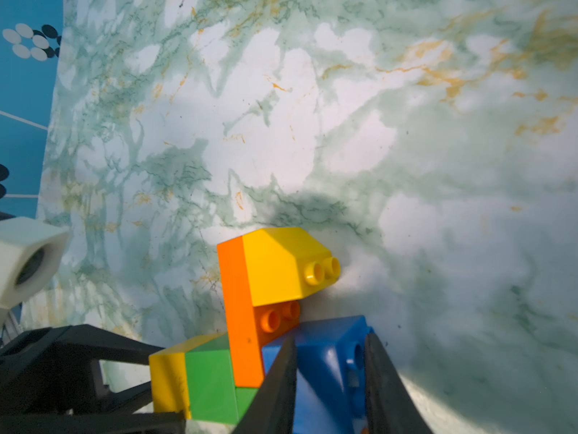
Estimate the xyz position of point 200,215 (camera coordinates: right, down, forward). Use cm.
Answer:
(-6.2, -0.1, 18.6)

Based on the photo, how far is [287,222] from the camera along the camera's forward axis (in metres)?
0.139

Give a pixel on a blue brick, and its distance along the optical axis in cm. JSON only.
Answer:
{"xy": [326, 357], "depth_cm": 8.6}

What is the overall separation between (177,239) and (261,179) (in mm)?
93

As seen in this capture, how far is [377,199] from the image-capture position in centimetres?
10.9

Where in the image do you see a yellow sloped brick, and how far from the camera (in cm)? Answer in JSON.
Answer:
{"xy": [281, 263], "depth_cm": 10.1}

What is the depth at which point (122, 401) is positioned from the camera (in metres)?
0.178

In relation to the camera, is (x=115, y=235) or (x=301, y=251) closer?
(x=301, y=251)

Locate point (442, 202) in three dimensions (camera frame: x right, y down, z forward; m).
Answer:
(0.064, -0.006, 0.092)

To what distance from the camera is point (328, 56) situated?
12.7 centimetres

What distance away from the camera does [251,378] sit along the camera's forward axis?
0.109m

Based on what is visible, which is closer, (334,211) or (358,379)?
(358,379)

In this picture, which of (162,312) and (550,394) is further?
(162,312)

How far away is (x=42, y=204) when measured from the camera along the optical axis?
0.410 m

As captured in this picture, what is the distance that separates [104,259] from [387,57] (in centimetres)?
30.6

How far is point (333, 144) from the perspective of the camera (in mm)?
123

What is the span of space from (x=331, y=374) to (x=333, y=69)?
0.131m

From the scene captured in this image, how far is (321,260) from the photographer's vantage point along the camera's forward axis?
110 mm

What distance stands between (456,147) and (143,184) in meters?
0.244
